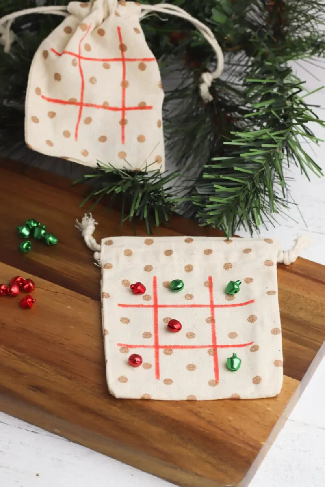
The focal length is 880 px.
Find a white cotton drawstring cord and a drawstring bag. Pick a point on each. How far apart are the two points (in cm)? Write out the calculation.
White cotton drawstring cord: at (204, 32), depth ~ 57.7 cm
Drawstring bag: at (191, 314), depth ~ 53.6 cm
Gap in the image plane ~ 18.2 cm
Depth gap = 57.7 - 53.6 = 4.1 cm
Distance = sqrt(gap in the image plane**2 + depth gap**2) = sqrt(18.2**2 + 4.1**2) = 18.7 cm
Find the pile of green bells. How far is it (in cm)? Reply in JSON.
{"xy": [35, 233], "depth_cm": 56.8}
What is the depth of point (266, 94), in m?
0.57
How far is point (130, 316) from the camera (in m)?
0.54
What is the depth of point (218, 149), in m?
0.59
